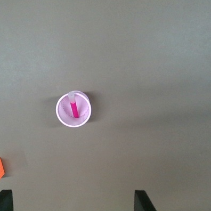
[request] How far is it, along the gripper's heading, from the fingertips to the marker near [74, 108]? Measure in cm. No need to be exact.
[reply] 42 cm
[request] wrist camera: gripper needs up or down to point at the marker near [74, 108]?
[reply] up
